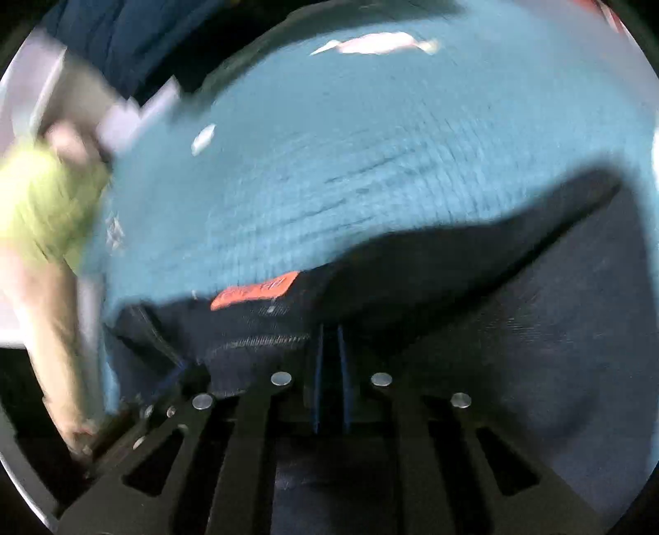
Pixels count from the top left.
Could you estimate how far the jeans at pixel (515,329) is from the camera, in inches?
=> about 4.3 in
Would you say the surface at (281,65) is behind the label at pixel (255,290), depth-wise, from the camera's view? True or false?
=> true
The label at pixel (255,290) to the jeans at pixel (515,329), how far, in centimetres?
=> about 16.8 cm
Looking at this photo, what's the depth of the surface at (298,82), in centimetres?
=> about 25.7 cm
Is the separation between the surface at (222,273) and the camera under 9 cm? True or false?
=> false
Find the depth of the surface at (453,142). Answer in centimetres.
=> about 15.4 cm
